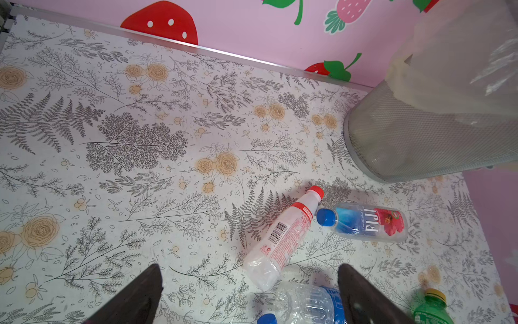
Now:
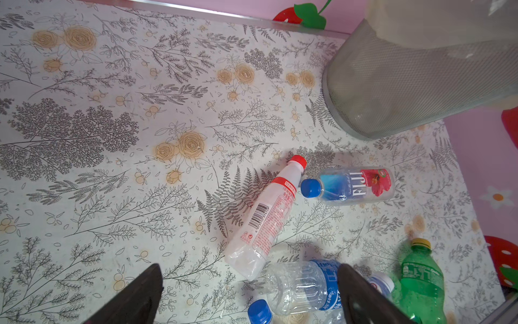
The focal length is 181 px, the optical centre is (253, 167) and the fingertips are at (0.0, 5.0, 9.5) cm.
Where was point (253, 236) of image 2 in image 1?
[272, 250]
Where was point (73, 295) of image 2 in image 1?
[115, 272]
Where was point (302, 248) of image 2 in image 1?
[313, 274]
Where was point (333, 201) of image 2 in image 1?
[346, 233]
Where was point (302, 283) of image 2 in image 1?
[311, 304]
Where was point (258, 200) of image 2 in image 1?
[277, 220]
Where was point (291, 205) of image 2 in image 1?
[307, 229]
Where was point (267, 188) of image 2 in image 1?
[286, 210]
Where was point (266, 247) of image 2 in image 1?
[282, 263]
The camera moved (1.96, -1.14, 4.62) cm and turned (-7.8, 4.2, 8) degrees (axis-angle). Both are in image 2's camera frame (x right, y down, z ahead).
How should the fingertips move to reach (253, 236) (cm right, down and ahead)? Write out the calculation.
Match in image 1: (272, 250)
Lens distortion: small, but non-square pixels can throw off triangulation
Estimated depth ≈ 24.1 cm
Right of the camera ≈ 0.1 cm
Down from the camera ≈ 8.5 cm
From the fingertips = (right, down, depth) − fingertips = (0.1, 8.5, 24.1) − (0.0, 5.0, 9.5) = (0.1, 3.5, 14.6) cm
Between the fingers? no
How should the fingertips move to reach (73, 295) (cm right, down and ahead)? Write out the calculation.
Match in image 1: (115, 272)
Lens distortion: small
Corrected for the turn = (115, 272) rotated by (7.8, -4.2, -8) degrees = (119, 264)
Shift in x = 119 − 73 = 46 px
Pixels from centre = 119 − 253 = -134 px
Depth = (focal length × move right − pixels from centre × move ahead) / shift = (181 × 1.96 − (-134) × 4.62) / 46 = (354.76 − (-619.08)) / 46 = 973.84 / 46 = 21.2 cm
Right of the camera ≈ -21.1 cm
Down from the camera ≈ 14.0 cm
From the fingertips = (right, down, depth) − fingertips = (-21.1, 14.0, 21.2) − (0.0, 5.0, 9.5) = (-21.1, 9.0, 11.7) cm
Between the fingers? no
